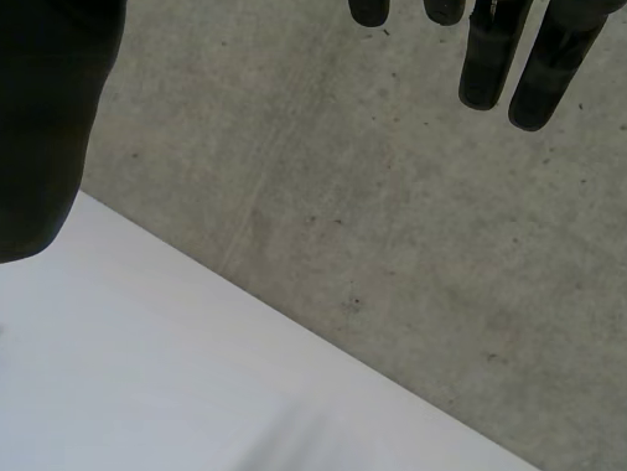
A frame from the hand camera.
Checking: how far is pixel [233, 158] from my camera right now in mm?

741 mm.

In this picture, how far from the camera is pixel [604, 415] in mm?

624 mm.

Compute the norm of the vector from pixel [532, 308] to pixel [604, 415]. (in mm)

172 mm.

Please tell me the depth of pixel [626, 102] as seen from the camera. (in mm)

567 mm.

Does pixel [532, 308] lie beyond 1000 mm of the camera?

No.

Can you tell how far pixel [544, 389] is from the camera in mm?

644 mm.

